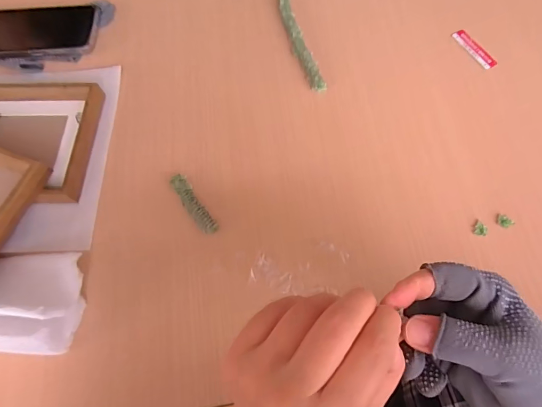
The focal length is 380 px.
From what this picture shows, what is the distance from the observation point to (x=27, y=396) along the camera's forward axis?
370mm

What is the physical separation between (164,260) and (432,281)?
10.95 inches

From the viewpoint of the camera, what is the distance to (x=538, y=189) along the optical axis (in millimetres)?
387

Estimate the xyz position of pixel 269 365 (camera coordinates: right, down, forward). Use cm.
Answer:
(0.0, 8.0, 18.8)

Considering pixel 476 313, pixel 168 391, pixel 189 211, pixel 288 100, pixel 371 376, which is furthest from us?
pixel 288 100

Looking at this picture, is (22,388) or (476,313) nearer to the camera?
(476,313)

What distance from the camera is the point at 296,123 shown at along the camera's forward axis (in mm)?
457

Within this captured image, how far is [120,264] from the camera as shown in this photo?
0.410 meters

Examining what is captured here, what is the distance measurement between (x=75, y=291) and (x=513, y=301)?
367 mm

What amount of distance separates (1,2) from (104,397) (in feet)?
1.768

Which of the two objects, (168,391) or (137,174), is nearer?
(168,391)

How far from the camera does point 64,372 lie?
14.69 inches

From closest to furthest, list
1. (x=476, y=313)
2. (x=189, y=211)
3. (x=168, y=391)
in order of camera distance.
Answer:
(x=476, y=313)
(x=168, y=391)
(x=189, y=211)

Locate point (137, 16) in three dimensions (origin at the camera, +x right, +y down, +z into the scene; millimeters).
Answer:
(-179, -256, 540)

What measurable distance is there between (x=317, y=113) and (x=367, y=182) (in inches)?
4.26

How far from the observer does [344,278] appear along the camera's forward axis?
372 mm

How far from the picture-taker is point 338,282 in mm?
371

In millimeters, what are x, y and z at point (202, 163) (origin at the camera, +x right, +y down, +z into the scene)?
(-77, -47, 449)

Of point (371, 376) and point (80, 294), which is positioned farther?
point (80, 294)

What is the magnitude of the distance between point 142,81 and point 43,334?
30.7 centimetres

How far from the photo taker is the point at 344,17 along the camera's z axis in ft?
1.673

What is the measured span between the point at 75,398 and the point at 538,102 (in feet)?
1.956

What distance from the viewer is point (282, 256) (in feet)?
1.280
